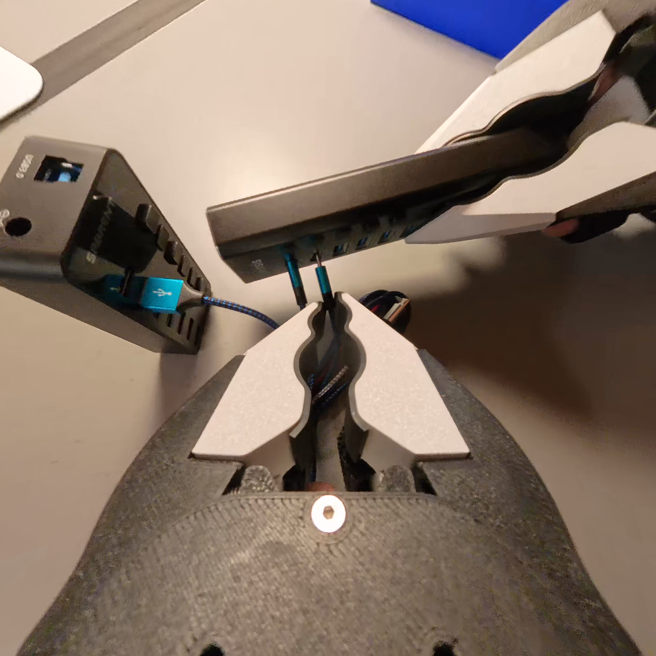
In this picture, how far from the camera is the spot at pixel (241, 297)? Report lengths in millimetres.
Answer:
189
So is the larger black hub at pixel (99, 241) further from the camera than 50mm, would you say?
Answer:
yes
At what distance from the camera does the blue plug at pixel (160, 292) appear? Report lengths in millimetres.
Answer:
111
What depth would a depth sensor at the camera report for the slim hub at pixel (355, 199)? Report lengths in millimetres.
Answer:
119
